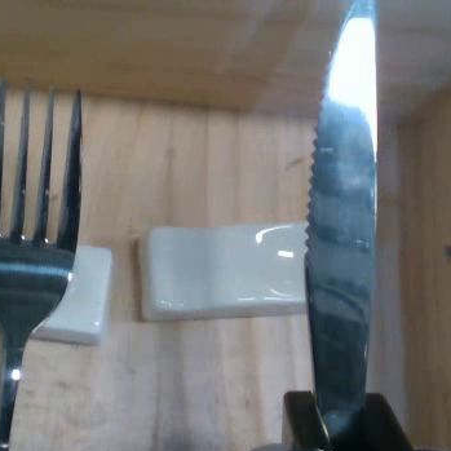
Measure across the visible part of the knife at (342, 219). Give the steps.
Real span ~ 1.4 cm
Endpoints: (308, 219), (376, 220)
Span in pixels = sqrt((376 - 308)**2 + (220 - 219)**2) = 68 px
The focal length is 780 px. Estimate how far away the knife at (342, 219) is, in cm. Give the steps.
Depth = focal length * real span / span in pixels = 780 * 1.4 / 68 = 16.1 cm
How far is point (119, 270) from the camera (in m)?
0.285
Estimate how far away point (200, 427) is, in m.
0.277
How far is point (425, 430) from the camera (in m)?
0.283
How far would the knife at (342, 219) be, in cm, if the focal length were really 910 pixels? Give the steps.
Depth = focal length * real span / span in pixels = 910 * 1.4 / 68 = 18.7 cm
